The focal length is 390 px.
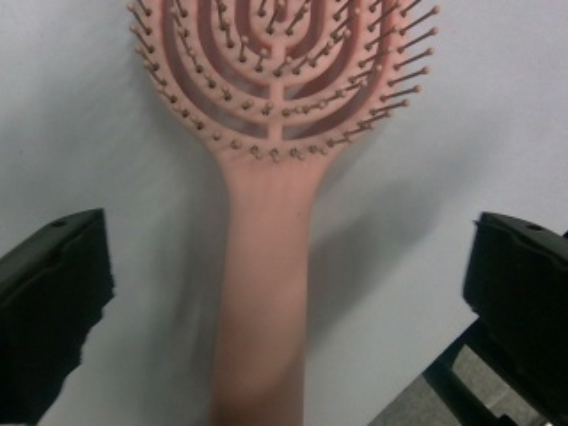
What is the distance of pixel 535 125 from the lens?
0.126 m

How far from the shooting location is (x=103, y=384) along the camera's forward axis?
0.123m

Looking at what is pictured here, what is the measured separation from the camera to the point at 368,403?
0.450 ft

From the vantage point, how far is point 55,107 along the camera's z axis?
0.107 m

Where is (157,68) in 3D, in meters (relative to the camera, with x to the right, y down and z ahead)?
(-0.029, -0.033, 0.087)

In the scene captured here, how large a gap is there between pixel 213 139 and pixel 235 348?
0.049 m

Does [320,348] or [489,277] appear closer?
[489,277]

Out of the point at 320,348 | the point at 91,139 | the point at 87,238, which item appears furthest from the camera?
the point at 320,348

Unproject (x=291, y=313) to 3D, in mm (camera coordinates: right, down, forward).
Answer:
(2, 24, 91)

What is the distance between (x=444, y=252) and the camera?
130 millimetres

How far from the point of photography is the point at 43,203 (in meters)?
0.111

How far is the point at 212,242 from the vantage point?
120 mm

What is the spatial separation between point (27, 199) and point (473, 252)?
0.123 metres

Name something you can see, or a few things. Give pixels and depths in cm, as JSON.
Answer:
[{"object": "handle", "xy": [263, 274], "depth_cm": 8.9}]

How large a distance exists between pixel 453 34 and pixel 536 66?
28 millimetres

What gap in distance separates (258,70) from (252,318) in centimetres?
5.7

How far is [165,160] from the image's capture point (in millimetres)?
113

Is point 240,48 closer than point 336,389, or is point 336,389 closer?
point 240,48
